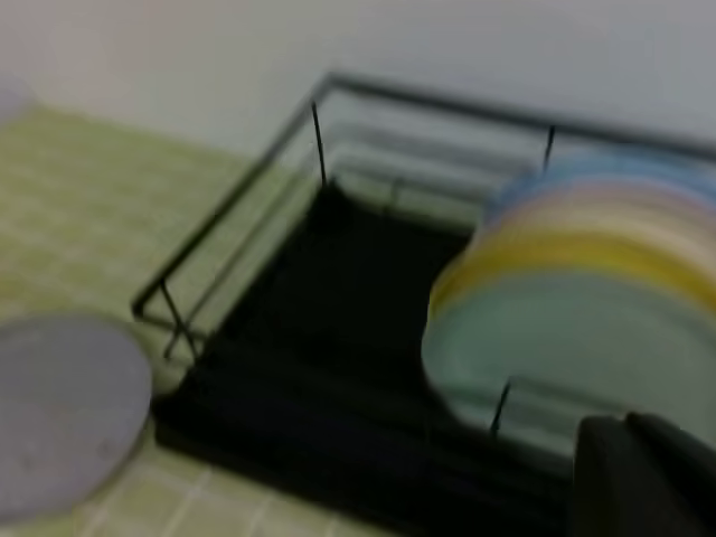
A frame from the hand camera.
the plate located at (62,408) z distance from camera:
20.2 inches.
depth of pixel (331,96):
23.2 inches.
pixel (529,425) vs pixel (341,331) farther:
Pixel (341,331).
farther from camera (pixel (161,76) vs pixel (697,346)):
Pixel (161,76).
pixel (352,377) distance from lens:
19.9 inches.
